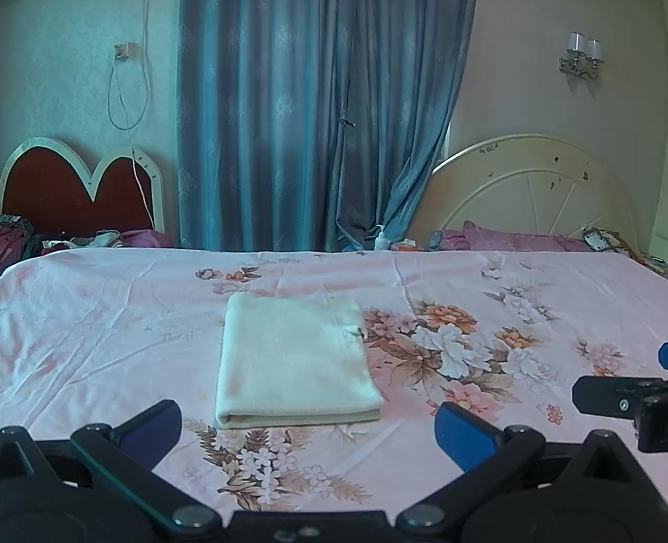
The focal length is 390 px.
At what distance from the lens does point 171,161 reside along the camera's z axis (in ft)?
5.856

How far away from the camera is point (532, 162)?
1973mm

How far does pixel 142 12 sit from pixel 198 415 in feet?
6.666

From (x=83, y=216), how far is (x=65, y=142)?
0.434 meters

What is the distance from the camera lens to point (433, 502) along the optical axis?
62 millimetres

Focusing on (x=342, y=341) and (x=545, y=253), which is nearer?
(x=342, y=341)

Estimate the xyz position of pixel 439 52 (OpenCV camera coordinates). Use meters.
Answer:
(0.546, -1.123, 1.712)

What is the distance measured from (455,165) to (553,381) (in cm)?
165.6

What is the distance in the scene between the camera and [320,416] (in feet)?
1.313

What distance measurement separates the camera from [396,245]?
193.0 centimetres

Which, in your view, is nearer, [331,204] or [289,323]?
[289,323]

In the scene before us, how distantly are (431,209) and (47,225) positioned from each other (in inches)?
82.22

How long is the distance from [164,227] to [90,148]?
0.609 meters

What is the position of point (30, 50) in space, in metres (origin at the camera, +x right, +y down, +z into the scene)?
(-1.639, -1.312, 1.407)

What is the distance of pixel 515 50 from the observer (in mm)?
1763

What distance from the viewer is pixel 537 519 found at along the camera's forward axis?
0.052m

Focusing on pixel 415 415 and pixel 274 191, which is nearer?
pixel 415 415

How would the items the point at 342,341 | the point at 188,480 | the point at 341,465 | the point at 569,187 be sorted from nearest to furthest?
the point at 188,480, the point at 341,465, the point at 342,341, the point at 569,187

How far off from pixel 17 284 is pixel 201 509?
0.814 metres

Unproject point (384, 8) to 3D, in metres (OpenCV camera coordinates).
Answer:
(0.267, -1.309, 1.597)

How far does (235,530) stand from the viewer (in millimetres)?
53

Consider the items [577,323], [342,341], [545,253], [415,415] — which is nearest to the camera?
[415,415]

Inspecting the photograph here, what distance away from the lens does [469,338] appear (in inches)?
23.36
